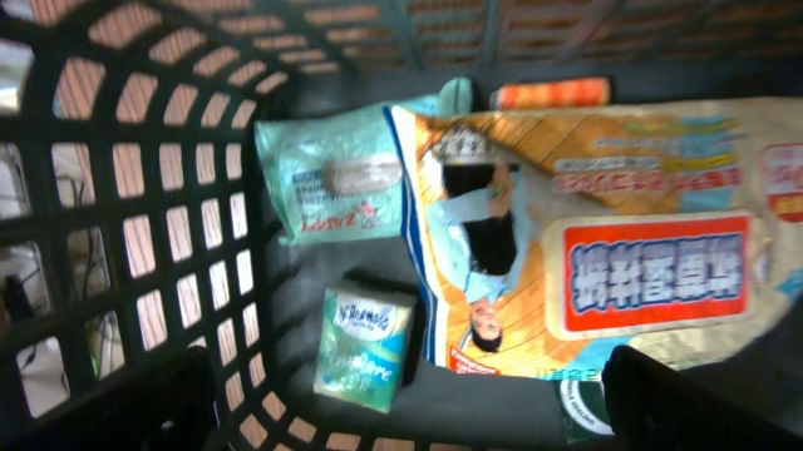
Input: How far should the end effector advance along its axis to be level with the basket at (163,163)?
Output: 0.112 m
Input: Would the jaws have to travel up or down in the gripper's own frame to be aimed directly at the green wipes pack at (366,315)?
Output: down
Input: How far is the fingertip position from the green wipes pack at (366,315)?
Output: 0.145 m
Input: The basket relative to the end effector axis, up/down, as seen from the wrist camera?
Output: 0.015 m up
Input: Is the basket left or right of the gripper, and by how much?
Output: 0.112 m left
